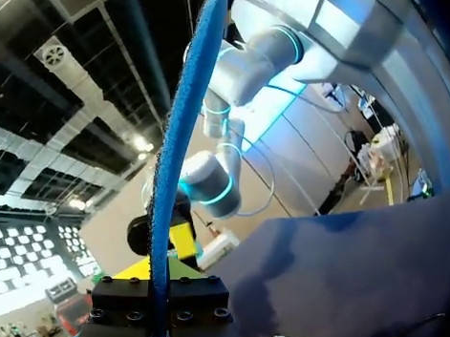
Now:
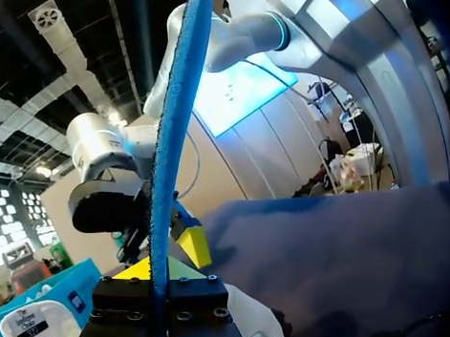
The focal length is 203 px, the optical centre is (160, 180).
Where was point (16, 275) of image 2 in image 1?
[61, 309]
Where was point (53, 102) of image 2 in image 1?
[77, 136]
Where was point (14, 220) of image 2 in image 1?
[53, 253]
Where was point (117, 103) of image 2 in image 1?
[140, 128]
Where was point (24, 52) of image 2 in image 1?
[39, 91]
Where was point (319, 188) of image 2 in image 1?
[352, 182]
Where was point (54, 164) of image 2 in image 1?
[87, 196]
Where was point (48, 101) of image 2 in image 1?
[71, 136]
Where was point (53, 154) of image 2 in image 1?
[85, 186]
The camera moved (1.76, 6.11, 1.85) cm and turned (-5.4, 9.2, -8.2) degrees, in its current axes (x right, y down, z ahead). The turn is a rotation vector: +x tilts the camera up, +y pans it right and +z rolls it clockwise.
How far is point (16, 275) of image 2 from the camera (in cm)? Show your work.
In image 1: (61, 309)
Lens distortion: too large to triangulate
Depth ≈ 247.0 cm
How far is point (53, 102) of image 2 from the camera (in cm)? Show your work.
In image 1: (77, 136)
Lens distortion: too large to triangulate
Depth ≈ 566.9 cm
